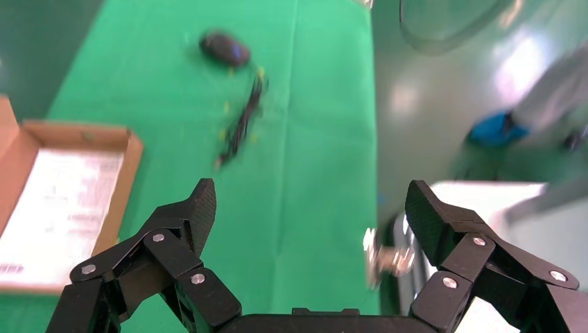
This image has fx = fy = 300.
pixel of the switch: not in view
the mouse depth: 60 cm
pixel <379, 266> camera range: 45 cm
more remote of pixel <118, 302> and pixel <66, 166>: pixel <66, 166>
